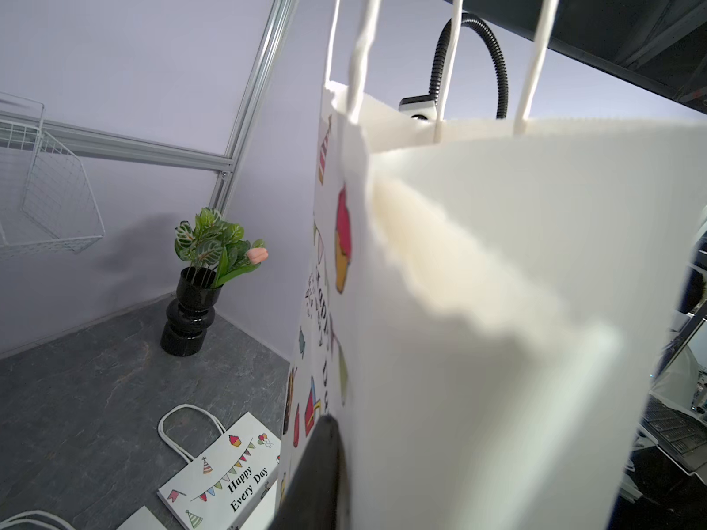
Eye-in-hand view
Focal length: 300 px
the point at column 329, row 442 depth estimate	73 millimetres
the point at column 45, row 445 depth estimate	439 millimetres
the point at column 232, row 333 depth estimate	833 millimetres
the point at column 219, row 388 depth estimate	667 millimetres
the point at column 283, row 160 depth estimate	798 millimetres
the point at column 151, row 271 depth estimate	757 millimetres
